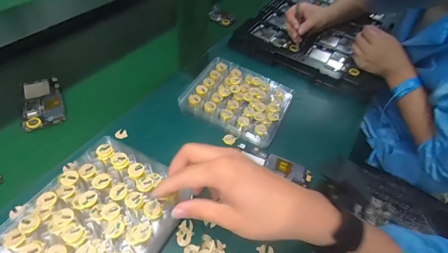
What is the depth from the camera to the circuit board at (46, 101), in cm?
48.9
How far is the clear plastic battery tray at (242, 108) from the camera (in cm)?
50.8
